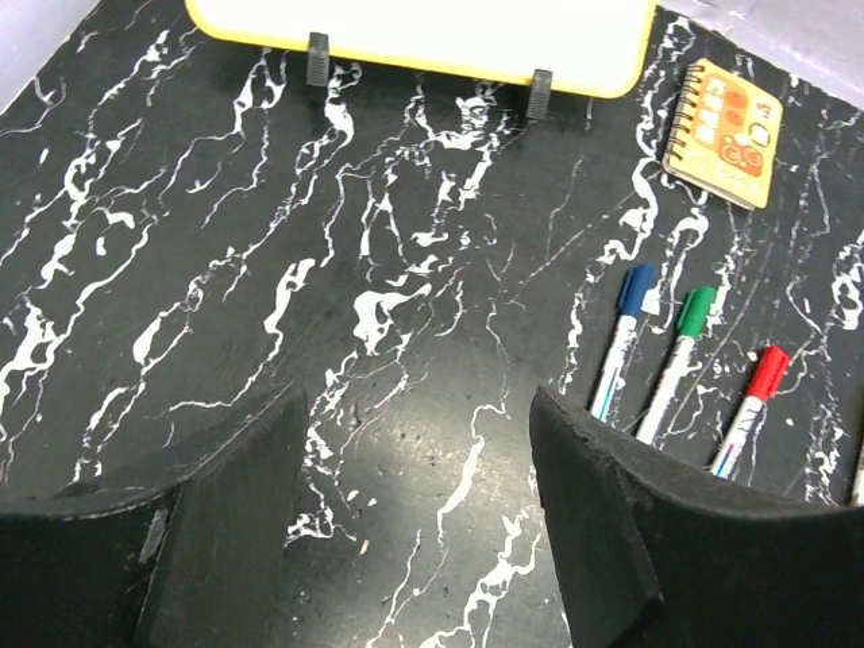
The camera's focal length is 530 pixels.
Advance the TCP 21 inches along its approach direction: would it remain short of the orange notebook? No
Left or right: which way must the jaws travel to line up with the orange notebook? Right
